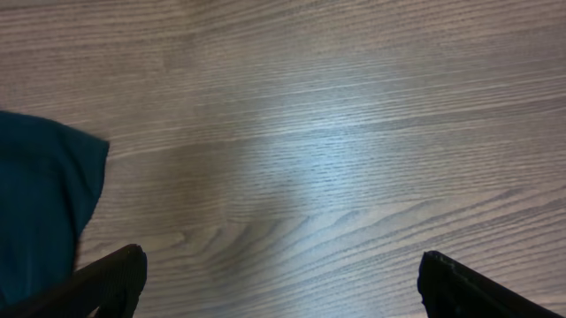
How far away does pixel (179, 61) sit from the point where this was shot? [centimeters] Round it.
about 31 centimeters
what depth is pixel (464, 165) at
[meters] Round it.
about 0.32 meters
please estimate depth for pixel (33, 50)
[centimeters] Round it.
about 30 centimeters
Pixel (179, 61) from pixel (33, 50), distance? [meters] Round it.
about 0.15 meters
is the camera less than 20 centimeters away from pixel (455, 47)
nope
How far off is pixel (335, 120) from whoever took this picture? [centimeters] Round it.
about 31 centimeters
